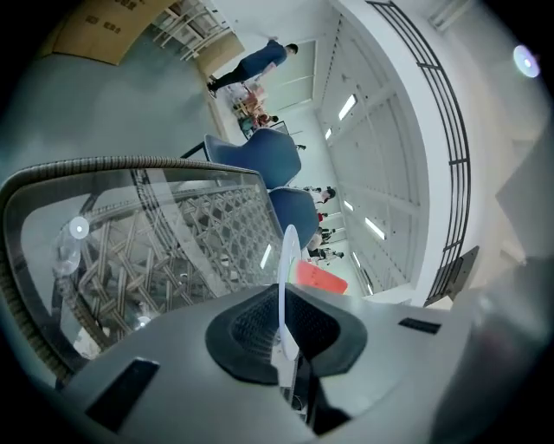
- Looking at this photo, what's the depth of the point at (186, 238)?
- Depth: 0.15 m.
- Can you estimate how far the point at (186, 238) is from the point at (304, 169)?
- Best guess: 5.97 m.
- depth check: the point at (364, 173) beyond the point at (397, 221)? Yes or no?
- Yes
